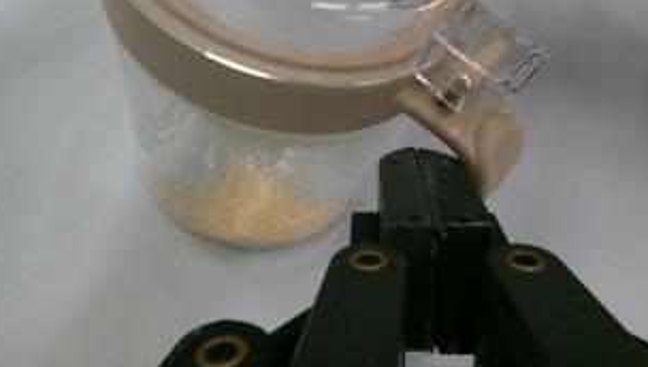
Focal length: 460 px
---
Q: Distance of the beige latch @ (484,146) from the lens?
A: 9.3 cm
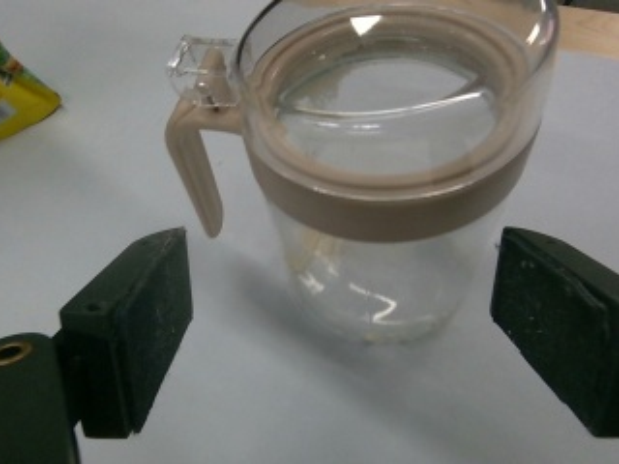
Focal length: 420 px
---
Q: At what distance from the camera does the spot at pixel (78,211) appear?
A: 22.7 cm
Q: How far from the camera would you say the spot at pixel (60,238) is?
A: 21.8 cm
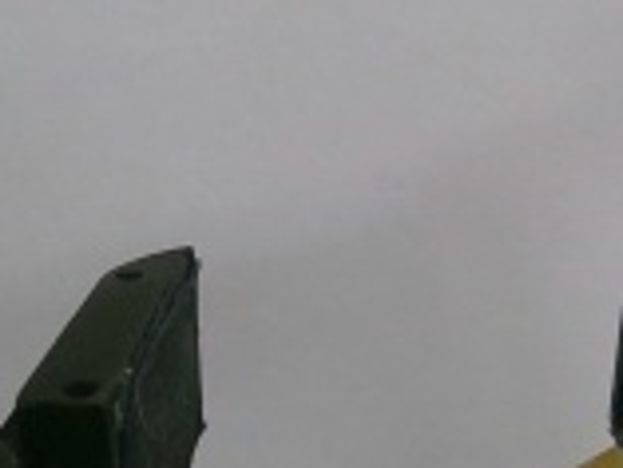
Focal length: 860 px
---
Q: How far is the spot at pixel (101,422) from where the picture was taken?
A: 7.2 cm
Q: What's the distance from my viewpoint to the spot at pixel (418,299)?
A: 26.6 cm
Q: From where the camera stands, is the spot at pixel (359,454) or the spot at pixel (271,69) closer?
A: the spot at pixel (359,454)
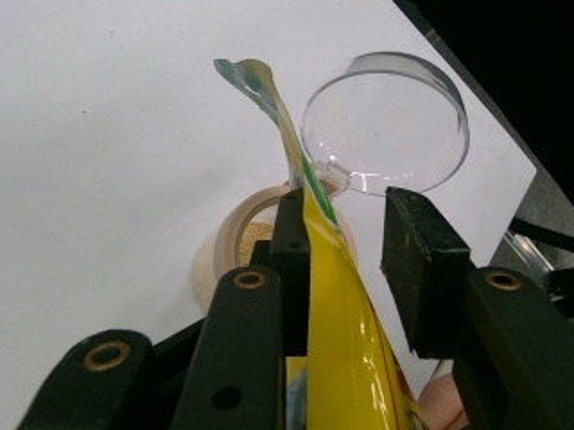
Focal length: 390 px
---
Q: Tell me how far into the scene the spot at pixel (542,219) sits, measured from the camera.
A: 141.1 cm
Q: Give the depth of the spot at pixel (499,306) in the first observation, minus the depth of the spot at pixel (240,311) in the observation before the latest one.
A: -18.0 cm
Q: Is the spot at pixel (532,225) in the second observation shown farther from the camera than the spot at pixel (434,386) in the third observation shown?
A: no
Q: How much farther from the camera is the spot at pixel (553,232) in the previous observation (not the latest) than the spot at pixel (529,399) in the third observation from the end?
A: 15.4 cm
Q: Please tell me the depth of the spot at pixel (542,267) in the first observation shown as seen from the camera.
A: 6.8 cm
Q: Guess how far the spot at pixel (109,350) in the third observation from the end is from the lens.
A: 6.5 cm
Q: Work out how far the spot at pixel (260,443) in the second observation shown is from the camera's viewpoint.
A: 15.0 cm
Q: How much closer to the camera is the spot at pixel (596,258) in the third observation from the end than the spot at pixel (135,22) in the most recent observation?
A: 13.7 cm
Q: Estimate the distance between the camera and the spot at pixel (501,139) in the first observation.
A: 9.4 cm
